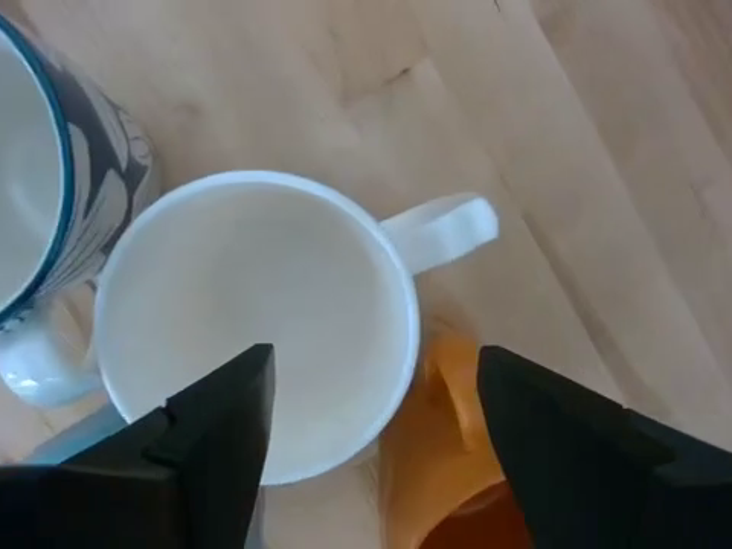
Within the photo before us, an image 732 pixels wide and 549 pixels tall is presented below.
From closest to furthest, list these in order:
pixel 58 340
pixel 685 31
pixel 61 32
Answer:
1. pixel 58 340
2. pixel 61 32
3. pixel 685 31

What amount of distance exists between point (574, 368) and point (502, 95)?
130mm

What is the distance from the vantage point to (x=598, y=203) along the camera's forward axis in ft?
0.749

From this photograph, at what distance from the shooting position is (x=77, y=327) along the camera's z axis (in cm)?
21.0

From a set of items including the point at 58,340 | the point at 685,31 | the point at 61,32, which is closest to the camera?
the point at 58,340

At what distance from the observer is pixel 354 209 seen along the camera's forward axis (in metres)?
0.127

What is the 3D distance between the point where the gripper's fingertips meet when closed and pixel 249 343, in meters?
0.050

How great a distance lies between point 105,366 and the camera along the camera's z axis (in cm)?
12.2

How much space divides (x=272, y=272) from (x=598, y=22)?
18.1 centimetres

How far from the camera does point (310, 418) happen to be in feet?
0.460

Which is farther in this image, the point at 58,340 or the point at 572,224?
the point at 572,224

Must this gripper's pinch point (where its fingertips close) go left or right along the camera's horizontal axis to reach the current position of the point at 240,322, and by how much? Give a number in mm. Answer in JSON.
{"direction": "left", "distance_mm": 40}

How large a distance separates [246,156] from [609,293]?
176 millimetres

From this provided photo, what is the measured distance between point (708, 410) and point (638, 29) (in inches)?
7.16

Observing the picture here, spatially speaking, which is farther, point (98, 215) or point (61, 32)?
point (61, 32)

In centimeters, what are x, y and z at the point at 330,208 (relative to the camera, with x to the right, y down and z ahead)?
(-1.0, -1.7, 12.8)

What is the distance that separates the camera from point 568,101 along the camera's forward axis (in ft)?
0.722

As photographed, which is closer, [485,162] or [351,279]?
[351,279]

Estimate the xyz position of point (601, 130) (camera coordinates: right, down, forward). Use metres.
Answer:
(0.103, -0.063, 0.223)

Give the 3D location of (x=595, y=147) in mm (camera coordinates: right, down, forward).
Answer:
(101, -56, 224)

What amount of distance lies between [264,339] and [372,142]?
108mm

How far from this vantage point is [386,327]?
0.137m

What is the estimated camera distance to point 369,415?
0.136 metres

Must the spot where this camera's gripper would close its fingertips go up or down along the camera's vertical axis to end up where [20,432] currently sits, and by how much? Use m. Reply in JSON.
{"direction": "down", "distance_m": 0.053}

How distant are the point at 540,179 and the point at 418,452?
0.431 ft

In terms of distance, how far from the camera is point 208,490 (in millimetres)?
65

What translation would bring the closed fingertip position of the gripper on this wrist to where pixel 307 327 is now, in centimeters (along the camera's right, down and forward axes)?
(-2.0, -0.5, 3.5)
